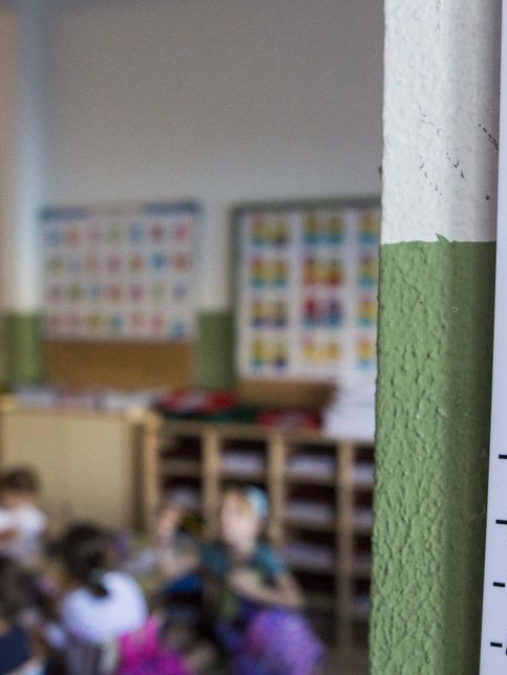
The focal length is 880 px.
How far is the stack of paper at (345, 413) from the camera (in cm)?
428.5
